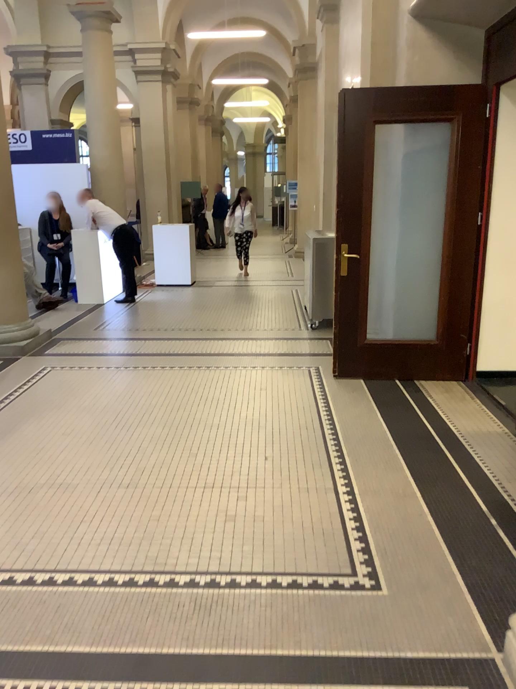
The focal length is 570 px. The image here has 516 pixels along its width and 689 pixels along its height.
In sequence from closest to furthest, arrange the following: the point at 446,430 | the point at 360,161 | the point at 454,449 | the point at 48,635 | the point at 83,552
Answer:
the point at 48,635 < the point at 83,552 < the point at 454,449 < the point at 446,430 < the point at 360,161

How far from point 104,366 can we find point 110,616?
306 centimetres

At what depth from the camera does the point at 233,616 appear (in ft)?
6.64

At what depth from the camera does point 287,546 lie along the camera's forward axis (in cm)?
242

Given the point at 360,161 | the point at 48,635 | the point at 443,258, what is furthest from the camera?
the point at 443,258

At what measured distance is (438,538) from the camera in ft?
8.09

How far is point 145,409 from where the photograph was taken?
395cm

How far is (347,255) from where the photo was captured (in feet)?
14.4

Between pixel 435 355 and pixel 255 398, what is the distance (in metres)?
1.52

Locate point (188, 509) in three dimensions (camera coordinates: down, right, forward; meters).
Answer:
(0.81, -0.33, 2.70)

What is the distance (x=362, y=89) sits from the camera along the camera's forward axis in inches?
169

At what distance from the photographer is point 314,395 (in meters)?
4.21

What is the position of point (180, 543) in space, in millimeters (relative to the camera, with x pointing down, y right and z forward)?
(882, -328, 2436)

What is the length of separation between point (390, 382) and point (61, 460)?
2489 millimetres

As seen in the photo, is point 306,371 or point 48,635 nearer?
point 48,635

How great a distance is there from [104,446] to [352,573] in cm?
172

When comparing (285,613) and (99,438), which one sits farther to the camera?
(99,438)

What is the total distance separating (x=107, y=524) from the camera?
2.58 m

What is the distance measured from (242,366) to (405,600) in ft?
9.84

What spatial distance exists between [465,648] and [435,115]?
357cm

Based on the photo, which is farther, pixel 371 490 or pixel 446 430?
pixel 446 430

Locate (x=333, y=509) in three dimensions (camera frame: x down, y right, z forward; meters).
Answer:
(0.81, 0.36, 2.69)

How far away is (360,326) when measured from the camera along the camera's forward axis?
4.50m
